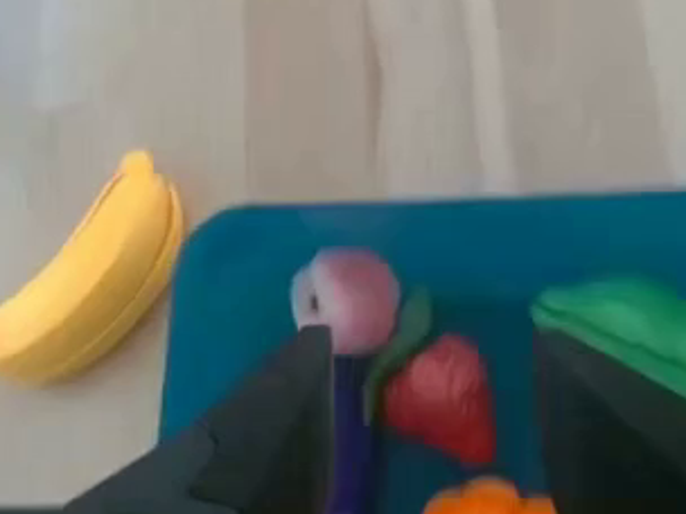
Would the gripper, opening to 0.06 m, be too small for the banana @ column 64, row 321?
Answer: nope
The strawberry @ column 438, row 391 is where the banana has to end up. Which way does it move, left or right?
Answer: right
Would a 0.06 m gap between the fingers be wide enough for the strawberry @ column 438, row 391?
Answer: yep
